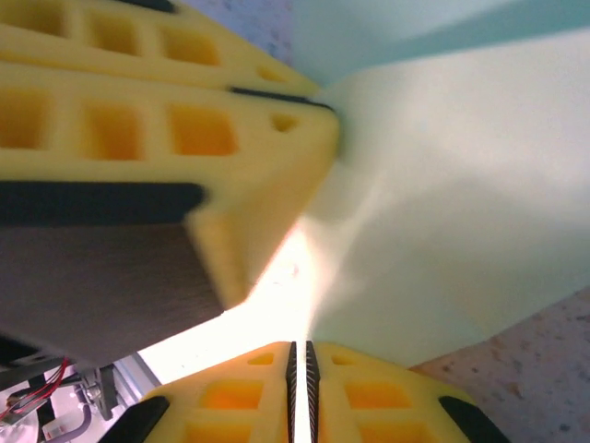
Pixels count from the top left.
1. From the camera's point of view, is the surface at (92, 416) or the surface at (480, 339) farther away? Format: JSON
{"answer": "surface at (92, 416)"}
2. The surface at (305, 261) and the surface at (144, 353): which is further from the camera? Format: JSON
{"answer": "surface at (144, 353)"}
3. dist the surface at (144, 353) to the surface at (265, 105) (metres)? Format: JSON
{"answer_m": 0.202}
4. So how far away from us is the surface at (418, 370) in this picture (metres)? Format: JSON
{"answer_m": 0.079}
